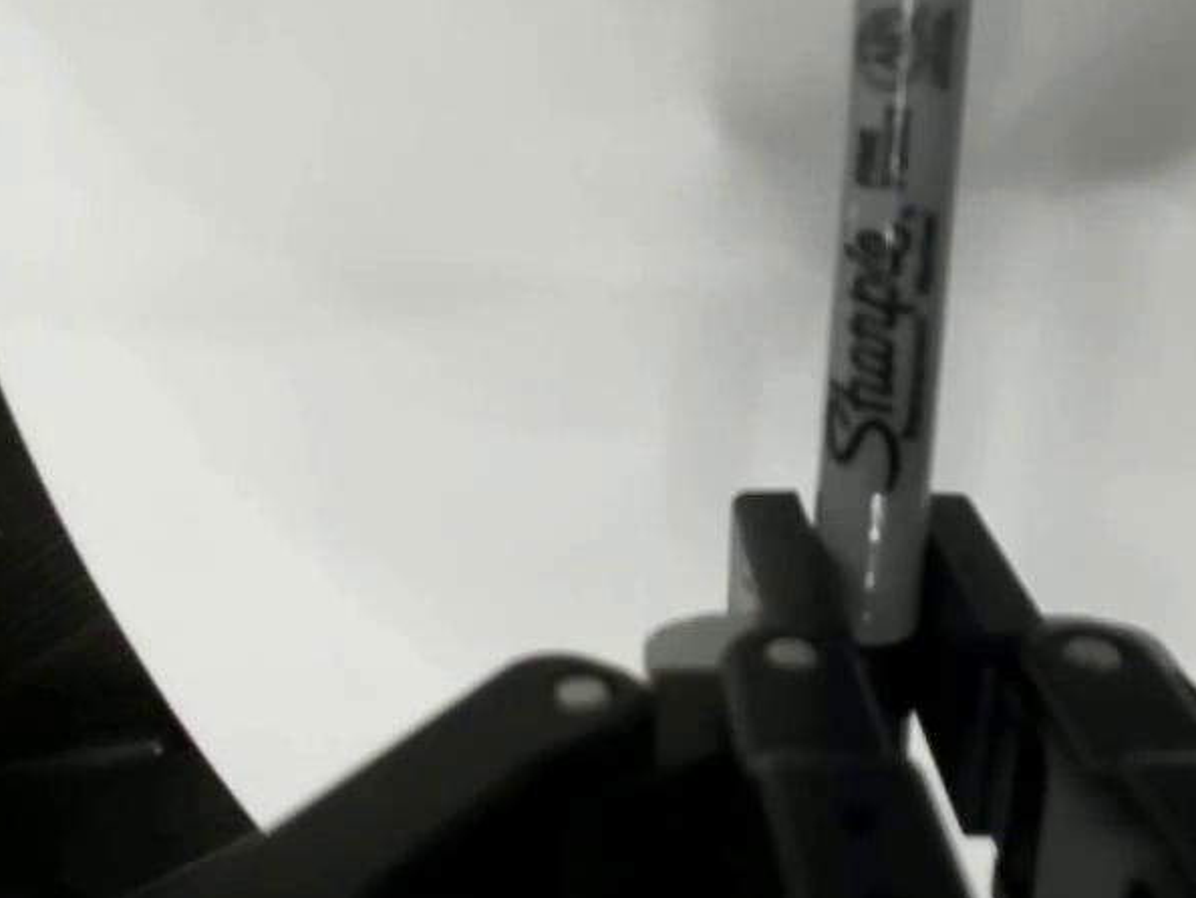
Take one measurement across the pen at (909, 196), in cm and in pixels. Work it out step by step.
Actual span ≈ 1.1 cm
Edges: (842, 192), (953, 200)
Apparent span = √((953 − 842)² + (200 − 192)²) = 111 px
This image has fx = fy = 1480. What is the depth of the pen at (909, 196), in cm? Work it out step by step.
Distance from the camera = focal length × actual span / apparent span = 1480 × 1.1 / 111 = 14.7 cm
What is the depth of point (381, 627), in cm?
26.8
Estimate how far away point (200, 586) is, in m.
0.277
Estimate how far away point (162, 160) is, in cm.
24.2
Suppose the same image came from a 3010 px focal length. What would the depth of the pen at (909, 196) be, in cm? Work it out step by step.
Distance from the camera = focal length × actual span / apparent span = 3010 × 1.1 / 111 = 29.8 cm
